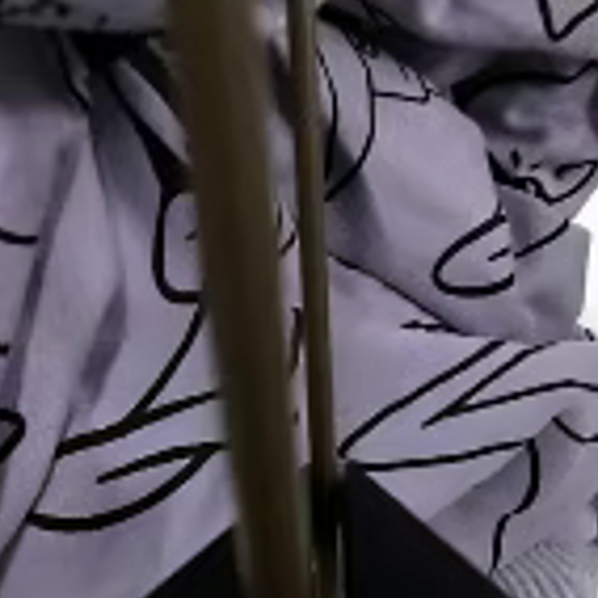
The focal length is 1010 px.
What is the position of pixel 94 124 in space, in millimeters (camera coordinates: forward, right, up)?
(175, -35, 30)

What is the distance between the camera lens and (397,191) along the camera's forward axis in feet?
0.765

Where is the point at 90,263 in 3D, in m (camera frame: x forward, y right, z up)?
(0.169, -0.035, 0.006)

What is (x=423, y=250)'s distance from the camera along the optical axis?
23.3 cm

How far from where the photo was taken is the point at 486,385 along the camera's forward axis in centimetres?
20.8

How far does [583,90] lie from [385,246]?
0.254 ft

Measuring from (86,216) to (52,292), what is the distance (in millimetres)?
14

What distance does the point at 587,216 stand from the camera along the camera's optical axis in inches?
12.57

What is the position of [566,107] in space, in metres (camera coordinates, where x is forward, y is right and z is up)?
(0.268, 0.070, 0.050)

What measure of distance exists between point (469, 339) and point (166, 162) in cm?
7.3

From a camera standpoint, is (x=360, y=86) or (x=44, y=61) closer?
(x=44, y=61)

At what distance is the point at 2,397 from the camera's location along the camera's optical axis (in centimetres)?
15.3

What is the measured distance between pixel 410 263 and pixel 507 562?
0.089 m

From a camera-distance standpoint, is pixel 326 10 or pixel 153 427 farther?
pixel 326 10

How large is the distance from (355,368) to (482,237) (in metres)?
0.064

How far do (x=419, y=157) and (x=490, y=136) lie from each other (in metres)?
0.036

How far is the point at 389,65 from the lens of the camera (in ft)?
0.810

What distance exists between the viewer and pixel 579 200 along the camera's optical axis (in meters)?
0.280

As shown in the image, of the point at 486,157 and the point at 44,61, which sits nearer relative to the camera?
the point at 44,61

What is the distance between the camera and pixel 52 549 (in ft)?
0.524

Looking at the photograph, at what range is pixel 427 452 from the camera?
20.1cm
